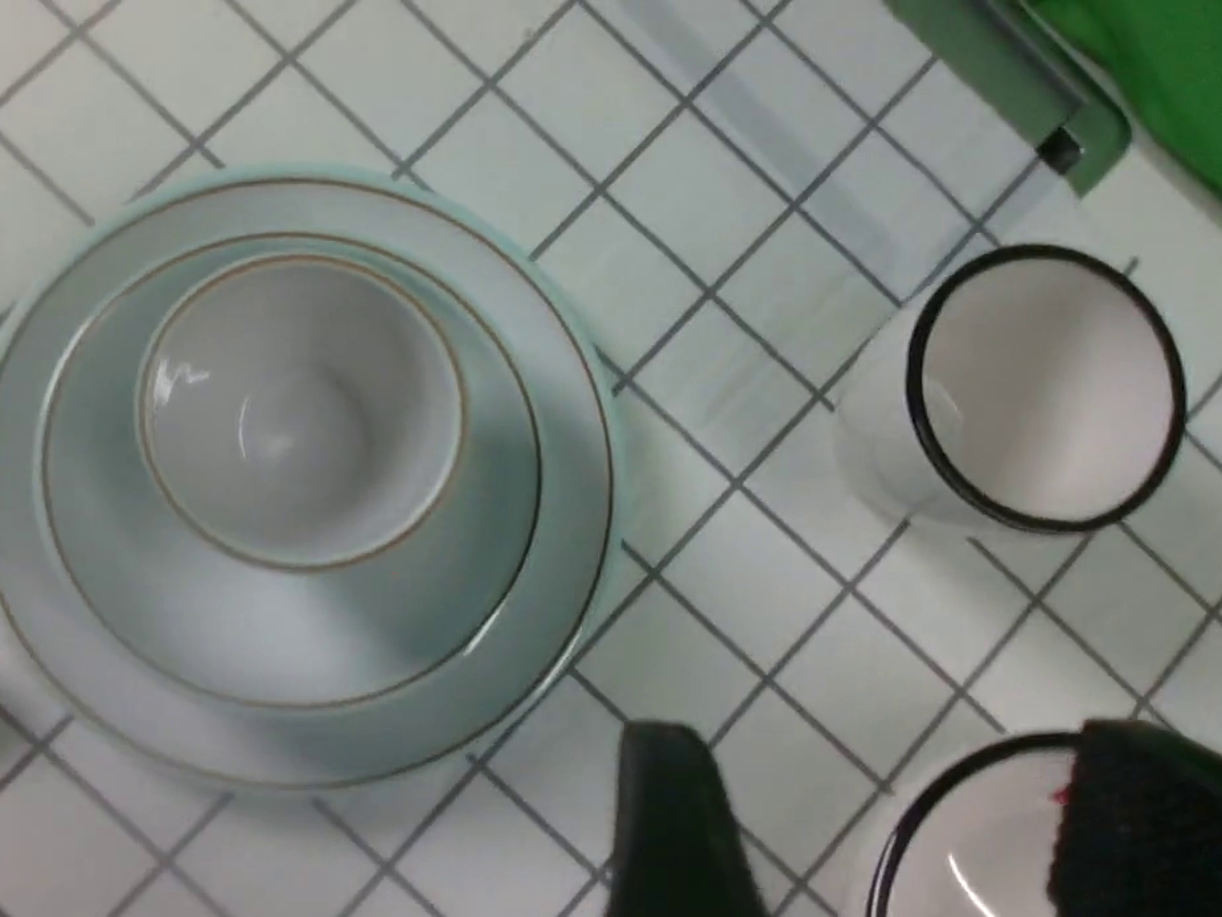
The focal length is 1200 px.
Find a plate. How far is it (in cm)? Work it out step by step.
Location: (237, 745)
Endpoints: (270, 170), (314, 788)
Span in pixels = √((314 − 270)² + (788 − 170)²) = 620 px
Real span ≈ 17.3 cm
Depth = focal length × real span ÷ span in pixels = 1200 × 17.3 ÷ 620 = 33.5 cm
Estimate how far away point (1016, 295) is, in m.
0.317
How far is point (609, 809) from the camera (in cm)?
35.6
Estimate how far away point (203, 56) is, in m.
0.362
